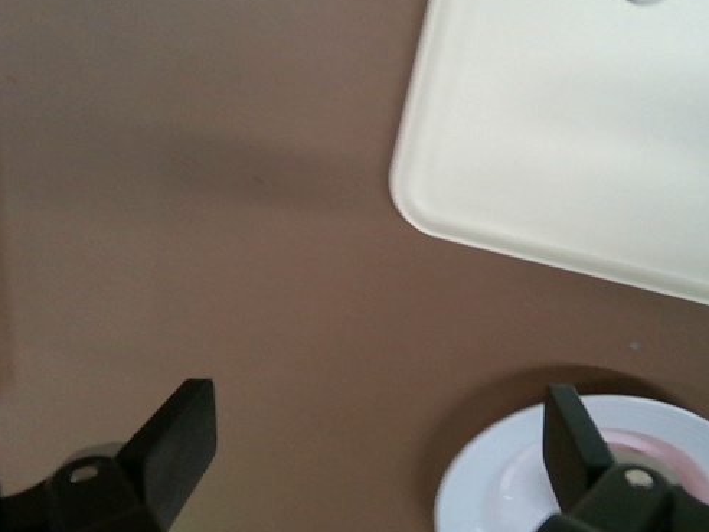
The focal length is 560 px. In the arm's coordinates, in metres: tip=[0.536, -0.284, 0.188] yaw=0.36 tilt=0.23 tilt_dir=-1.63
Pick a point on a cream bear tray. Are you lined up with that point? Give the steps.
Cream bear tray: pixel (639, 110)
Going straight down, the gripper lands at: (427, 214)
Error right in the image ≈ 0.121 m
Error up in the image ≈ 0.062 m
Image right, in the arm's axes = (cos(yaw), sin(yaw)) = (cos(0.36), sin(0.36)) = (0.936, 0.352)
Image up, in the arm's axes = (-sin(yaw), cos(yaw)) = (-0.352, 0.936)
Move = error right × image right + error up × image up = 0.121 × (0.936, 0.352) + 0.062 × (-0.352, 0.936) = (0.091, 0.101) m
New position = tip + move = (0.536, -0.284) + (0.091, 0.101) = (0.627, -0.183) m
Distance to move = √(0.091² + 0.101²) = 0.136 m
Lined up (within 0.02 m)? 0.136 ≥ 0.02, so no
